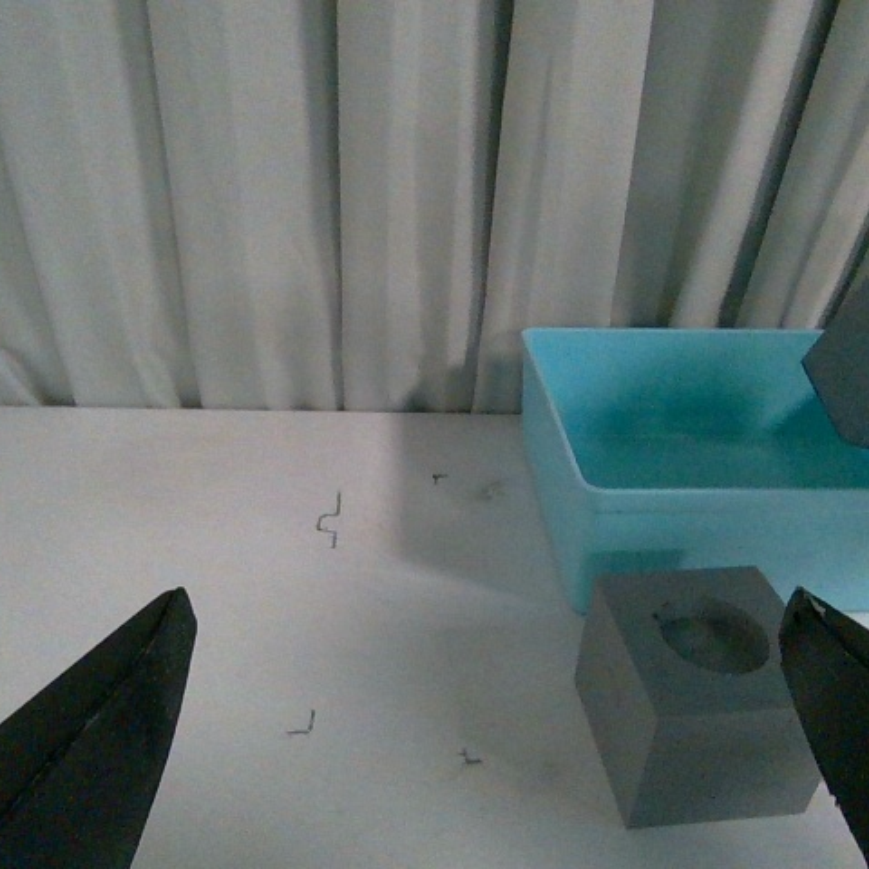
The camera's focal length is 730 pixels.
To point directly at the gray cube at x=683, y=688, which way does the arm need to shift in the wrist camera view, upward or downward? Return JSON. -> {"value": "down"}
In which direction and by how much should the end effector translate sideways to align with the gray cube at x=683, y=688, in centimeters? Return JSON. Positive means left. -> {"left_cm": -11.0}
